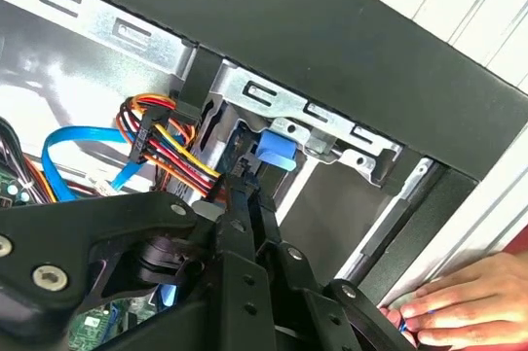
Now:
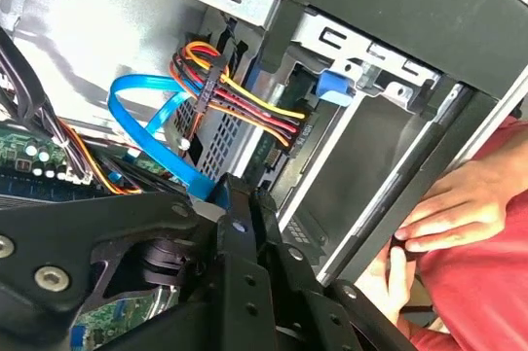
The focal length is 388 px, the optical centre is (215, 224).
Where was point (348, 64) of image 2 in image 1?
[291, 125]
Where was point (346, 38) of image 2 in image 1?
[276, 95]
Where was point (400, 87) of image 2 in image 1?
[359, 156]
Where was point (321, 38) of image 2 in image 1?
[246, 92]
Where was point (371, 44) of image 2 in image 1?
[308, 103]
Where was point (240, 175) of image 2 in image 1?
hidden
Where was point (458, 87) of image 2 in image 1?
[426, 161]
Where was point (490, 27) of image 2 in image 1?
[454, 97]
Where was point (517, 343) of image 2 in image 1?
out of view
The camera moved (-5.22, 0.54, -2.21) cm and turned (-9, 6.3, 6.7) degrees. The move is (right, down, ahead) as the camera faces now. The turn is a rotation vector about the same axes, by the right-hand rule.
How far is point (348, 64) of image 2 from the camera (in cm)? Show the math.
In image 1: (291, 125)
Lens distortion: small
Without the rotation = (291, 125) rotated by (9, -6.3, -6.7) degrees = (234, 53)
Disparity in x = 234 - 348 = -114 px
Pixels from centre = 234 - 215 = 19 px
Depth = (focal length · move right - pixels from centre · move ahead) / disparity = (388 · (-5.22) - 19 · (-2.21)) / (-114) = (-2025.36 - (-41.99)) / (-114) = -1983.37 / (-114) = 17.4 cm
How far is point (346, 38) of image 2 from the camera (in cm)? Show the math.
In image 1: (276, 95)
Lens distortion: small
Without the rotation = (276, 95) rotated by (9, -6.3, -6.7) degrees = (216, 20)
Disparity in x = 216 - 346 = -130 px
Pixels from centre = 216 - 215 = 1 px
Depth = (focal length · move right - pixels from centre · move ahead) / disparity = (388 · (-5.22) - 1 · (-2.21)) / (-130) = (-2025.36 - (-2.21)) / (-130) = -2023.15 / (-130) = 15.6 cm
